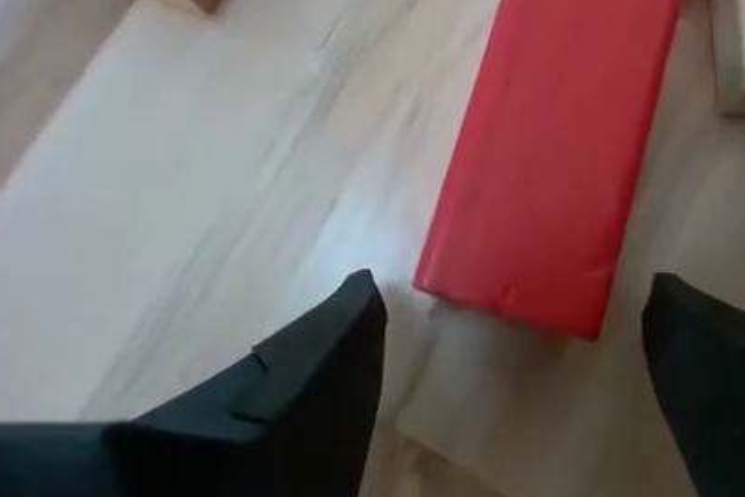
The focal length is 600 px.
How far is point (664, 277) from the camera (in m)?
0.105
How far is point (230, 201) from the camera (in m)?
0.126
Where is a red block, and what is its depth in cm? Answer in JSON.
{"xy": [547, 142], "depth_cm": 9.6}
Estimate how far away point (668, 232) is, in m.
0.122
